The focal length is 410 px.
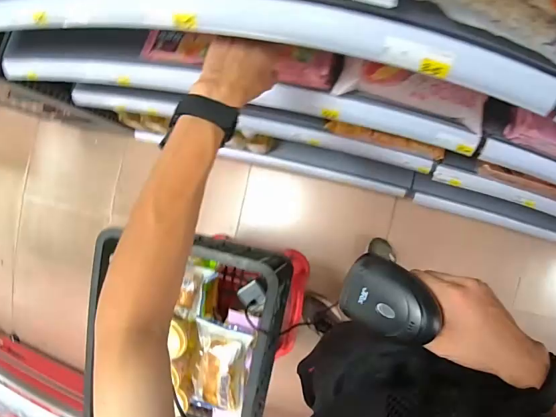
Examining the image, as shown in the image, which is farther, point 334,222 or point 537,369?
point 334,222

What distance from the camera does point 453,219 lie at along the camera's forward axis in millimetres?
1350

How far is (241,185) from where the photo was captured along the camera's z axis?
1398 mm

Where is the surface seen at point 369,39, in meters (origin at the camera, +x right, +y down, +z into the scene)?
(0.074, -0.144, 0.321)

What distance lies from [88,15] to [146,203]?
0.23 metres

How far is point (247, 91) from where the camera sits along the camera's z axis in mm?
399

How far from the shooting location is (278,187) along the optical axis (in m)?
1.40

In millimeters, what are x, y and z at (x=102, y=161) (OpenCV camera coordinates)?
(-712, -199, 1559)

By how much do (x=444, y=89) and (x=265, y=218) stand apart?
0.99m

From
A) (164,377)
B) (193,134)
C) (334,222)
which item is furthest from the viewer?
(334,222)

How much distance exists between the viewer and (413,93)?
1.643 ft

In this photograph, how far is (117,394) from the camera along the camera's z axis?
24.9cm

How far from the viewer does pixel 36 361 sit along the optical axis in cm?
143.7

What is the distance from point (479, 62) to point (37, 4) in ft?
1.55

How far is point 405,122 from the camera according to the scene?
55.0 cm

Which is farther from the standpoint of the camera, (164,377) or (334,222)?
(334,222)

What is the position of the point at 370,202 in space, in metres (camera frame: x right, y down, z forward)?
(0.308, -0.021, 1.353)

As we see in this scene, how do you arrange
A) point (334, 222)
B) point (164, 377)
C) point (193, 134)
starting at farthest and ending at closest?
point (334, 222), point (193, 134), point (164, 377)

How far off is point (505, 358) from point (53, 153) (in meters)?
1.78

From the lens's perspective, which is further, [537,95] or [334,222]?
[334,222]

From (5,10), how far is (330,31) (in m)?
0.41

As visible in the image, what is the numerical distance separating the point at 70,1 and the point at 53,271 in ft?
4.83

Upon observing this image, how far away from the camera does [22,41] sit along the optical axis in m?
0.64
